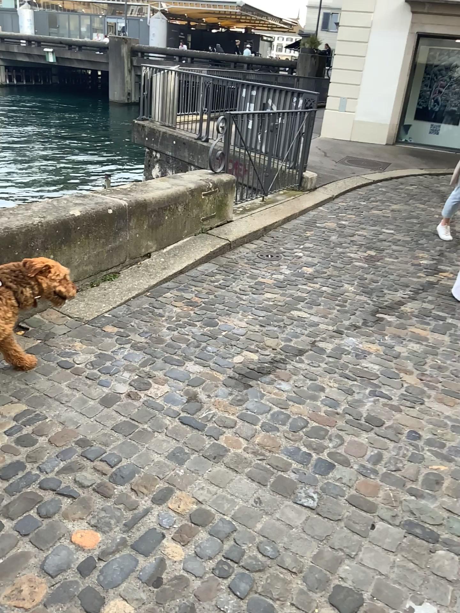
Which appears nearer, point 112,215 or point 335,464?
point 335,464

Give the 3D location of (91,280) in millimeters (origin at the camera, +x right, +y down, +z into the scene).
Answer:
(-1005, -143, 3713)

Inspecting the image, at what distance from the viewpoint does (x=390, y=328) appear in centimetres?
342

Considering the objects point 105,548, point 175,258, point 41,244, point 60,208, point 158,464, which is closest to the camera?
point 105,548

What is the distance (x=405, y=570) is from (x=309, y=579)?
342 mm

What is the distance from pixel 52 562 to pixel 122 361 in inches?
51.6

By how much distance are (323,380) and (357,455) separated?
600 mm

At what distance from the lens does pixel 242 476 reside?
209 centimetres

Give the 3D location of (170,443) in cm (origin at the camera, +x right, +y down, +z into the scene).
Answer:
(-26, 63, 226)

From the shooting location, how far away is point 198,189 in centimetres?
482

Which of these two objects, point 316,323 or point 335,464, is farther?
point 316,323

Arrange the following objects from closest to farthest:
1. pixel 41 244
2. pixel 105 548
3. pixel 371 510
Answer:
1. pixel 105 548
2. pixel 371 510
3. pixel 41 244

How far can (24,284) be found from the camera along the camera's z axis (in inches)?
98.0

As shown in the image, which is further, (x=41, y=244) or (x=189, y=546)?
(x=41, y=244)

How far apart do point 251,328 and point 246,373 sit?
549mm

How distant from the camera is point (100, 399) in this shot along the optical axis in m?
2.53

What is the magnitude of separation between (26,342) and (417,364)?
2.29 m

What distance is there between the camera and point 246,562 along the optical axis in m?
1.72

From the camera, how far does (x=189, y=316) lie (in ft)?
11.3

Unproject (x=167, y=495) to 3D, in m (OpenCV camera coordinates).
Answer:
(-0.24, 0.76, 1.97)

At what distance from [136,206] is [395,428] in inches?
102

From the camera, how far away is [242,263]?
4.41m

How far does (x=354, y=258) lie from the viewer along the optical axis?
4.70 meters
